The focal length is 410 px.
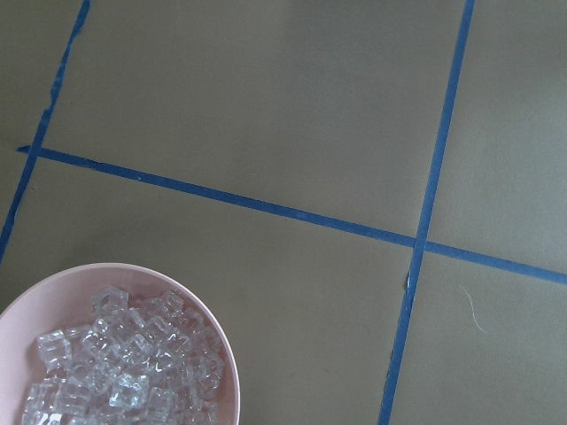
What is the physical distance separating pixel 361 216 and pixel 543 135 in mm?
207

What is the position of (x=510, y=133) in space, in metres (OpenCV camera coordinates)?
(0.232, -0.080, 0.420)

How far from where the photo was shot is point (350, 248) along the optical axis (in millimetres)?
405

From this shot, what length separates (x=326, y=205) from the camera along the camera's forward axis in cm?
41.1

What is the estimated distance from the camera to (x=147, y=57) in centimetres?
43.3

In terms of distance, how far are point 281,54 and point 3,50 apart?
0.296 m

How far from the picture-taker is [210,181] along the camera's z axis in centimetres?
41.5

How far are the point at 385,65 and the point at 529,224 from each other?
217 millimetres

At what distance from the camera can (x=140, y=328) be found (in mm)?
356

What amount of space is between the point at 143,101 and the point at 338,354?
0.322 m

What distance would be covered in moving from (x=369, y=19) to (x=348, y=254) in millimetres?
252

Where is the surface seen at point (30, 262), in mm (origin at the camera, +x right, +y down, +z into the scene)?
(-251, 51, 404)

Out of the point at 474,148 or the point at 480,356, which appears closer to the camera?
the point at 480,356

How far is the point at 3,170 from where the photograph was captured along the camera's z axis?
41.7 centimetres

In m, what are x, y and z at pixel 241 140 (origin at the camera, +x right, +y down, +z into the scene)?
(-0.044, -0.073, 0.420)

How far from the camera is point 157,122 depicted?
42.3 cm

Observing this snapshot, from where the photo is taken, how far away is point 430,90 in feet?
1.400

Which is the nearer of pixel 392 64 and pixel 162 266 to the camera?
pixel 162 266

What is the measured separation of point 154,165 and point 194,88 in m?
0.091

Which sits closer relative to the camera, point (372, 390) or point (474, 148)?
point (372, 390)

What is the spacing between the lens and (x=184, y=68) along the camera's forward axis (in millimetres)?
431
